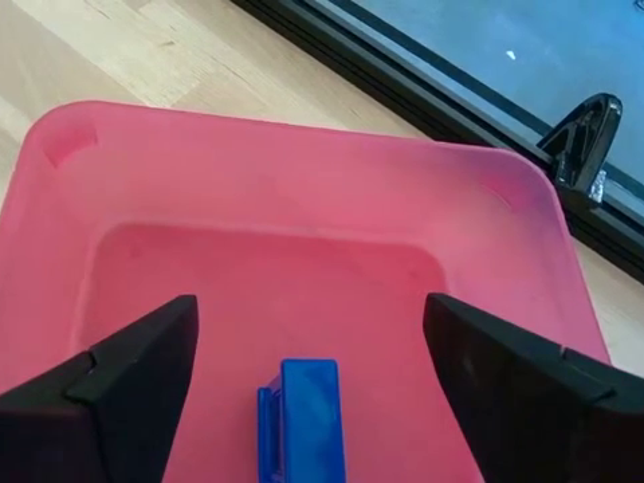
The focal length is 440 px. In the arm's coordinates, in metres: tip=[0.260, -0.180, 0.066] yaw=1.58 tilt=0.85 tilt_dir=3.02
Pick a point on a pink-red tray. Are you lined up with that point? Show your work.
Pink-red tray: pixel (305, 270)
Spot straight below the gripper: (273, 374)
Error right in the picture ≈ 0.015 m
Error up in the picture ≈ 0.048 m
Picture right, in the arm's axes = (cos(yaw), sin(yaw)) = (cos(1.58), sin(1.58)) = (-0.009, 1.000)
Picture up, in the arm's axes = (-sin(yaw), cos(yaw)) = (-1.000, -0.009)
Move = error right · picture right + error up · picture up = 0.015 · (-0.009, 1.000) + 0.048 · (-1.000, -0.009) = (-0.048, 0.015) m
Target = tip + move = (0.260, -0.180) + (-0.048, 0.015) = (0.212, -0.165) m
Length of the move = √((-0.048)² + 0.015²) = 0.050 m
Lined up (within 0.02 m)? 0.050 ≥ 0.02, so no
